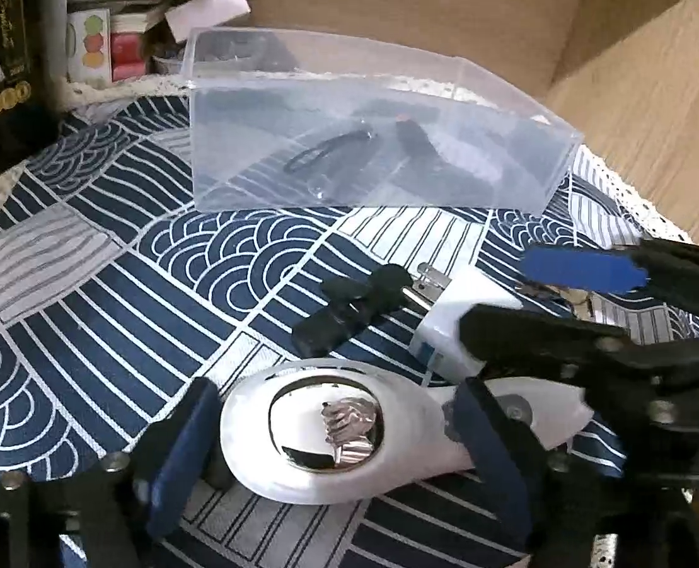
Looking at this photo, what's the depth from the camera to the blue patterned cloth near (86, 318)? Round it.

13 cm

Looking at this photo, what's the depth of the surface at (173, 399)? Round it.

12 cm

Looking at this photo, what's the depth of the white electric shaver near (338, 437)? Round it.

9 cm

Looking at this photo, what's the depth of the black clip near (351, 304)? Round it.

16 cm

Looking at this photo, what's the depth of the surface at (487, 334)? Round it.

12 cm

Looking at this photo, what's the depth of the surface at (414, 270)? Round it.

20 cm

